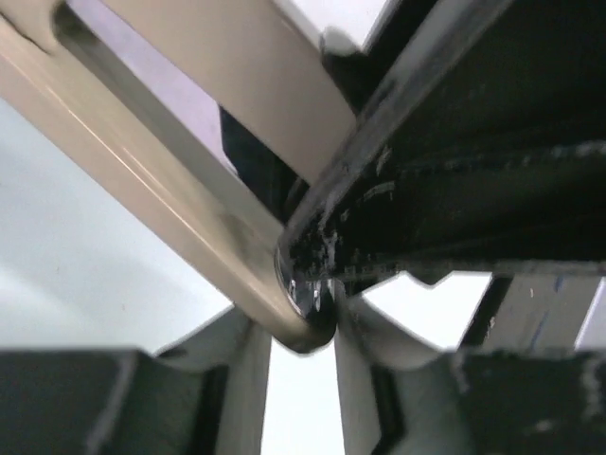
Q1. Pick the farther one: the pale bar near (179,180) or the point at (271,420).
A1. the point at (271,420)

Q2. How far apart, point to point, are the pale bar near (179,180) and the point at (357,335) (cm)?
A2. 5.4 centimetres

Q3. Estimate the camera's range to the point at (39,106). (Unit: cm)
A3. 6.7 centimetres

Q4. Along the viewing direction, how far away is the point at (357,335) (cm)?
A4. 8.6 centimetres

Q5. Length of the straight line joining the point at (271,420) and the point at (137,222) (cm)?
A5. 16.5 centimetres

